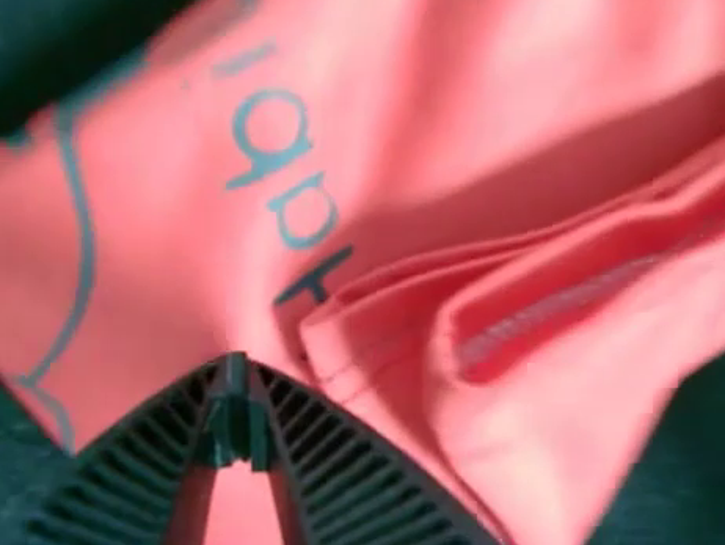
Q: ok so the surface at (101, 459) and the surface at (316, 2), which one is further away from the camera in this shot
A: The surface at (316, 2)
Q: Between the surface at (242, 402) and the surface at (402, 71), how much farther out is the latter?
A: About 2.4 cm
Q: Is the separation between the surface at (350, 427) and the camera under 6 cm? (Y/N)
A: N
